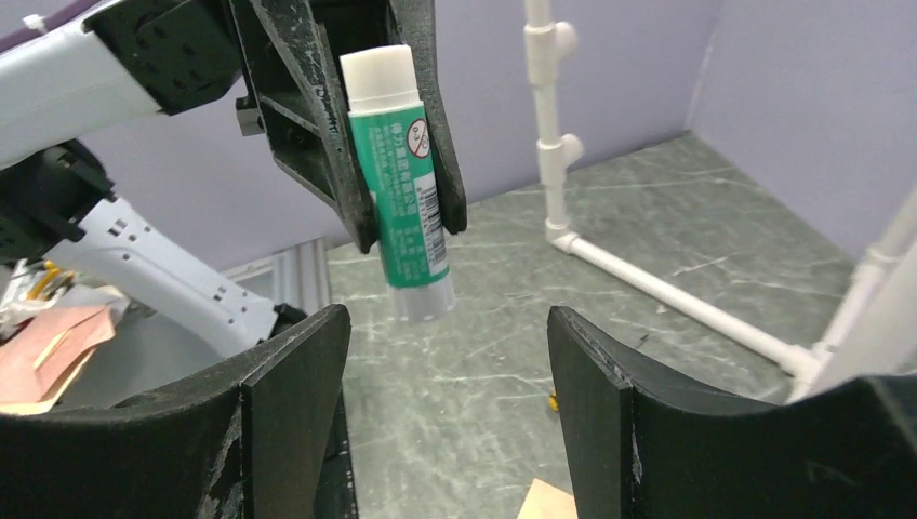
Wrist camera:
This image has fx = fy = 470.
The true width of the glue stick is 0.7 inches.
The camera sees the glue stick at a depth of 4.6 inches.
The physical length of the glue stick comes to roughly 2.9 inches.
